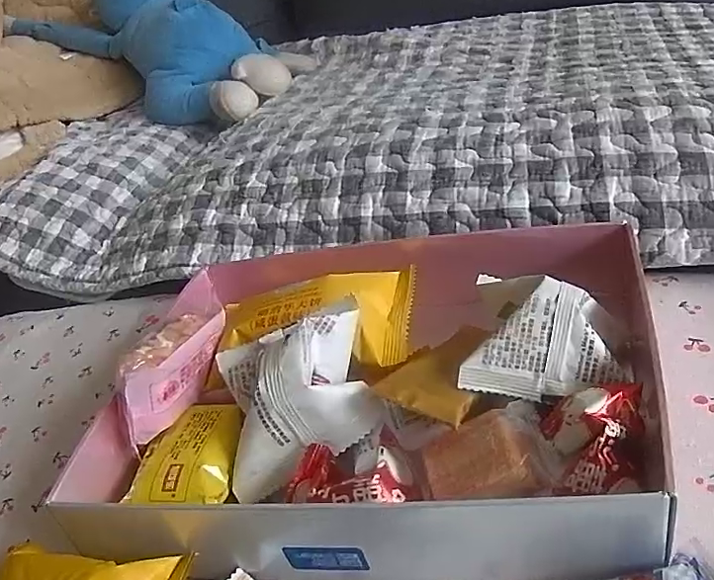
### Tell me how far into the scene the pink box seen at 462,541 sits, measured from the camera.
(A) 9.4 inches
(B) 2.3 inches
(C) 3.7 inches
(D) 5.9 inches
(A)

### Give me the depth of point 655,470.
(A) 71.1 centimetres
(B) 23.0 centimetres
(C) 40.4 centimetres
(B)

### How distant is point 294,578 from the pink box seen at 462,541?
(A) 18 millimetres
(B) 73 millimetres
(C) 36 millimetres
(B)

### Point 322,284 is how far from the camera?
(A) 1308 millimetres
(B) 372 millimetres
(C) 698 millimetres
(B)

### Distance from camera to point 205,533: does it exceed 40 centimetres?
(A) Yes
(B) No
(B)

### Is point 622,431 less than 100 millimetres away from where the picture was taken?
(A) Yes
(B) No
(B)

